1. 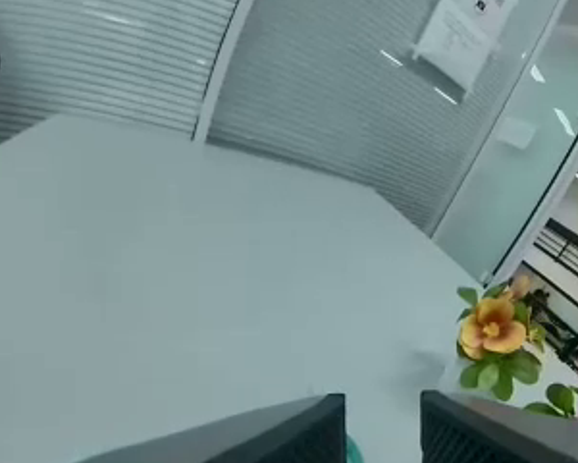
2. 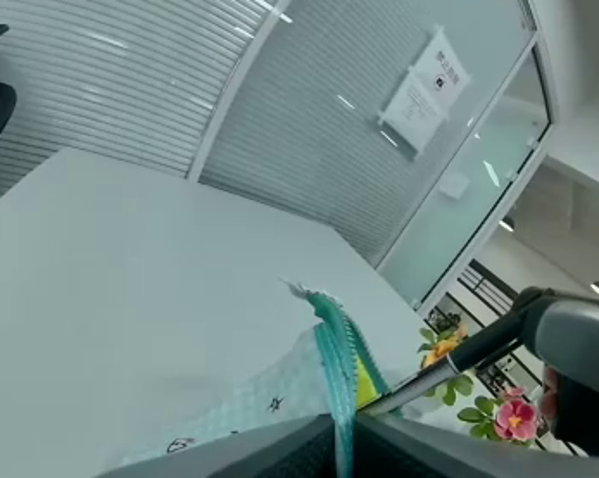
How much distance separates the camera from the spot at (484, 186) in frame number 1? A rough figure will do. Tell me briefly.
Around 173 centimetres.
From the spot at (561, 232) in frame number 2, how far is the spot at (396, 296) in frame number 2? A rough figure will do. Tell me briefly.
roughly 408 centimetres
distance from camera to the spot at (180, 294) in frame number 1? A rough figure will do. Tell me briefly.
I'd say 31 centimetres.
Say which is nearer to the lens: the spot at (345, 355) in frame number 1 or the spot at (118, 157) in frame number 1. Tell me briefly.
The spot at (345, 355) in frame number 1 is nearer.
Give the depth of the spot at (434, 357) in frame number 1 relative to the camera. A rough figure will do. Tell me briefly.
Depth: 32 centimetres.
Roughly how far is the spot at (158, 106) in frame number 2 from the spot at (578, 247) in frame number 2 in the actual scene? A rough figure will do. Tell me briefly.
Looks like 479 centimetres.
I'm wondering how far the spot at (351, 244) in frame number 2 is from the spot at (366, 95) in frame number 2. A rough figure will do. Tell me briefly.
My estimate is 70 centimetres.
